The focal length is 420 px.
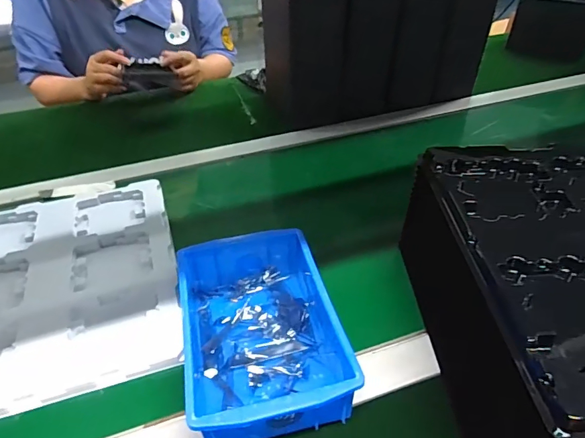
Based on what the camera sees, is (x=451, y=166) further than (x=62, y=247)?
No

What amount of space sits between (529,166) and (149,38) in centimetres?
89.2

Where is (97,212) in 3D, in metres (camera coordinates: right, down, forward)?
(-0.270, -0.008, 0.584)

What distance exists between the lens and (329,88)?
765 millimetres

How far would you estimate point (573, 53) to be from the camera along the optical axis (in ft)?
3.466

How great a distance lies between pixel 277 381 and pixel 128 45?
0.907 meters

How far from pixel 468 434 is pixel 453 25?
0.707 m

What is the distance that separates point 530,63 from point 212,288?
1036mm

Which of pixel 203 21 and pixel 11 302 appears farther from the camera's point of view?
pixel 203 21

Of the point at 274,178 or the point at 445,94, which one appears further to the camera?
the point at 445,94

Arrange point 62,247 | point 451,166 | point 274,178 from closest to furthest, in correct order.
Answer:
point 451,166 < point 62,247 < point 274,178

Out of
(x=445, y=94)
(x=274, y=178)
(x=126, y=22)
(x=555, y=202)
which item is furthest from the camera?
(x=126, y=22)

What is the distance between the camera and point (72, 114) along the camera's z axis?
34.67 inches

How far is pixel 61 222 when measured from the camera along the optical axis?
56.1 centimetres

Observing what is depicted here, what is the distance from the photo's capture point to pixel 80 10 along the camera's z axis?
93.7 centimetres

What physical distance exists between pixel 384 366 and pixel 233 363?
142 mm

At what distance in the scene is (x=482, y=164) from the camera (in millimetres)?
424

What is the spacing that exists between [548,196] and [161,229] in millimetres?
429

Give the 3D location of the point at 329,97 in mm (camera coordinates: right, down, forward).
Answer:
(66, -216, 775)

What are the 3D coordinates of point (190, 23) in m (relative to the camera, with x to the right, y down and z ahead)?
(-0.248, -0.470, 1.052)

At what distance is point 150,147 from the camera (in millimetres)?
791

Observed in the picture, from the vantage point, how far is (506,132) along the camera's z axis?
30.02 inches

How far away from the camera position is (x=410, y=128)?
2.513 feet
